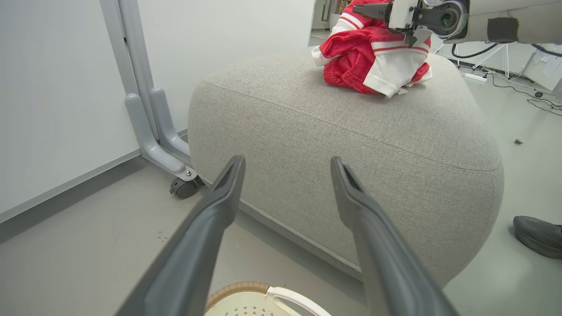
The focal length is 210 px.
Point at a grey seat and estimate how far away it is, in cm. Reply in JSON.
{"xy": [412, 139], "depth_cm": 28.5}
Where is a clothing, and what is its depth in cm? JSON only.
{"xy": [373, 65], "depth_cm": 31.1}
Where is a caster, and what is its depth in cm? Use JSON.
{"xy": [182, 189], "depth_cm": 60.5}
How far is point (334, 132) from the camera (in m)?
0.315
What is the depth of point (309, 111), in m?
0.336
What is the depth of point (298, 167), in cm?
34.5
